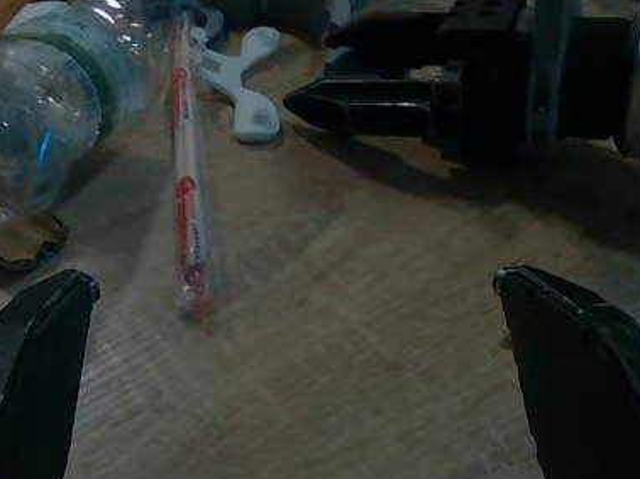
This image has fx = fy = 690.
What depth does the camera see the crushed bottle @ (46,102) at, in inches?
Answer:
9.5 in.
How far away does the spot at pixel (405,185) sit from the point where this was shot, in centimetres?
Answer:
30.0 cm.
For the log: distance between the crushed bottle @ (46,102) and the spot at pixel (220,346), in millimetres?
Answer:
108 mm.
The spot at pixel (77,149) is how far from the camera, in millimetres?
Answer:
259 mm.
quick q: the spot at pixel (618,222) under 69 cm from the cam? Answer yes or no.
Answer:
Yes.
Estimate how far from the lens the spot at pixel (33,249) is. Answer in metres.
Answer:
0.253 m.
